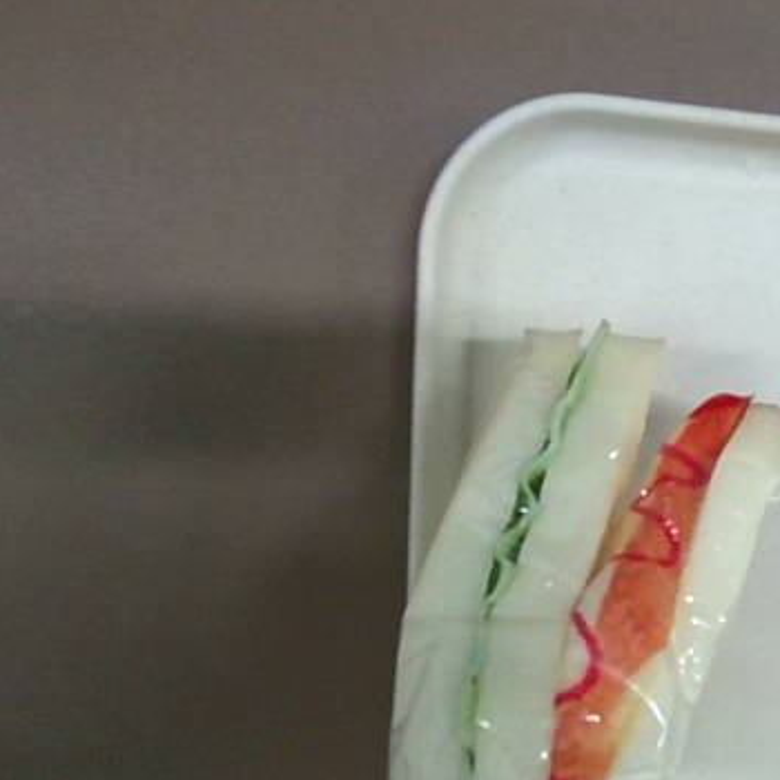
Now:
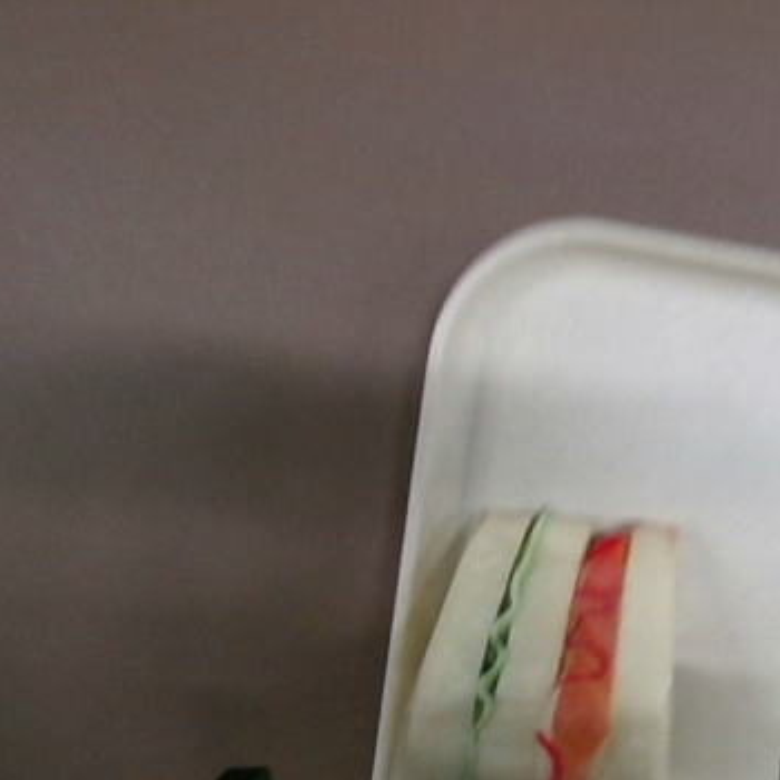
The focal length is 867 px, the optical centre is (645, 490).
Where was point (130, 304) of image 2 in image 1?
[80, 221]
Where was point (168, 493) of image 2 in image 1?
[149, 427]
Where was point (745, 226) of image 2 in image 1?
[743, 87]
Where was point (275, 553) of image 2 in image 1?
[273, 481]
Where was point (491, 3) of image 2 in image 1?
out of view
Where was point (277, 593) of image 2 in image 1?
[280, 523]
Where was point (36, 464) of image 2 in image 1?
[0, 407]
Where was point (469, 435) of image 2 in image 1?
[468, 337]
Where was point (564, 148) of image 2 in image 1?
[542, 12]
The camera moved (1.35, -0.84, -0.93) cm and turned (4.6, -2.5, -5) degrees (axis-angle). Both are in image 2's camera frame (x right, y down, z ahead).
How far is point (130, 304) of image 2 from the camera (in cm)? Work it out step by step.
In image 1: (80, 221)
Lens distortion: small
Corrected for the turn = (80, 221) rotated by (-4.6, 2.5, 5) degrees = (166, 258)
Shift in y = 258 − 304 = -46 px
Pixels from centre = 258 − 490 = -232 px
Depth = (focal length × move down − pixels from centre × move ahead) / shift = (867 × (-0.84) − (-232) × (-0.93)) / (-46) = (-728.28 − 215.76) / (-46) = -944.04 / (-46) = 20.5 cm
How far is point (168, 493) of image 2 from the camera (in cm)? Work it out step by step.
In image 1: (149, 427)
Lens distortion: small
Corrected for the turn = (149, 427) rotated by (-4.6, 2.5, 5) degrees = (204, 457)
Shift in x = 204 − 168 = 36 px
Pixels from centre = 204 − 645 = -441 px
Depth = (focal length × move right − pixels from centre × move ahead) / shift = (867 × 1.35 − (-441) × (-0.93)) / 36 = (1170.45 − 410.13) / 36 = 760.32 / 36 = 21.1 cm
